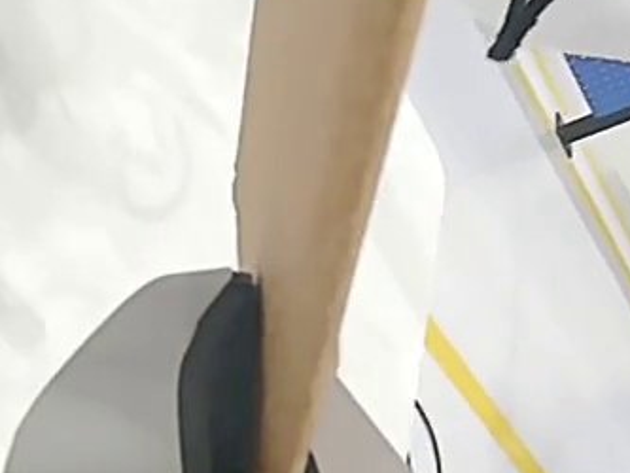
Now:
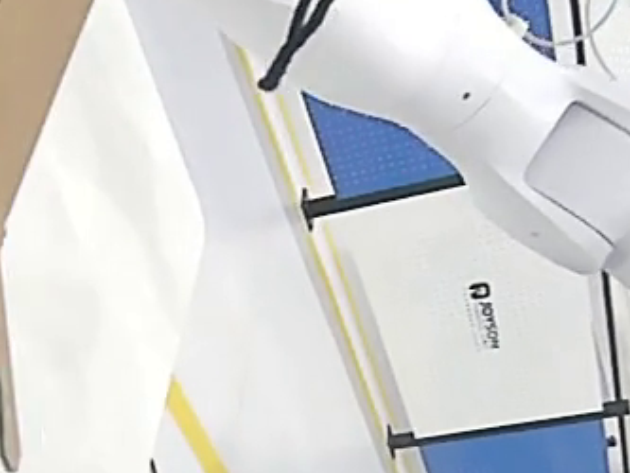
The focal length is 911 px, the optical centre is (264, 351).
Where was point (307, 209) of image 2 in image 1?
[563, 133]
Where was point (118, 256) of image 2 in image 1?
hidden
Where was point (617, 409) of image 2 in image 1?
out of view
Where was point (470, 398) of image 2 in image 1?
out of view
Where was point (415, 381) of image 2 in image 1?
out of view
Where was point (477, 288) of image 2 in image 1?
out of view
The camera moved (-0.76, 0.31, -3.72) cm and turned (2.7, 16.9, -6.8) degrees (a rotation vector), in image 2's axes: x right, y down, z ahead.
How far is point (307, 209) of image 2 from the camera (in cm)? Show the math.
Match in image 1: (563, 133)
Lens distortion: small
Corrected for the turn = (563, 133) rotated by (-2.7, -16.9, 6.8) degrees = (303, 207)
Parallax in x = 303 − 307 = -4 px, too small to triangulate
Depth by eye ≈ 379.4 cm
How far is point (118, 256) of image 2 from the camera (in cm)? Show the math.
Match in image 1: hidden, so can't triangulate
Depth by eye ≈ 62.0 cm
